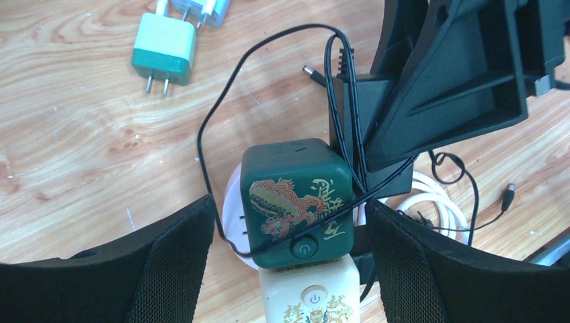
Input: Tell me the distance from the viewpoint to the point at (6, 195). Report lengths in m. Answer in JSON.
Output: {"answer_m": 0.213}
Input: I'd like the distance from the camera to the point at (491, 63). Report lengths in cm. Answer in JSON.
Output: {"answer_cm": 13.8}
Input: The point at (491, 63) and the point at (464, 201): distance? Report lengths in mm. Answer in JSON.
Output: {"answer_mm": 199}
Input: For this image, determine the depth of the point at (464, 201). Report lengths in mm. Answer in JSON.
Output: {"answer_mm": 297}
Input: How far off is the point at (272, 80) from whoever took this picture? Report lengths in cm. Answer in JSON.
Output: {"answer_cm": 26.6}
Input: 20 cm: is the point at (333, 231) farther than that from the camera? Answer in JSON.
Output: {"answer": false}
